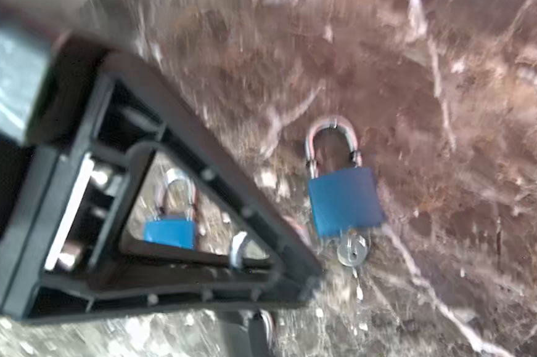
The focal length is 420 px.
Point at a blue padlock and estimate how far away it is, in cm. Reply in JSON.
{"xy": [345, 204], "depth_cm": 27.4}
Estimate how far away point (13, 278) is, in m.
0.10
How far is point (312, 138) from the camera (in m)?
0.30
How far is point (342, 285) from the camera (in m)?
0.28
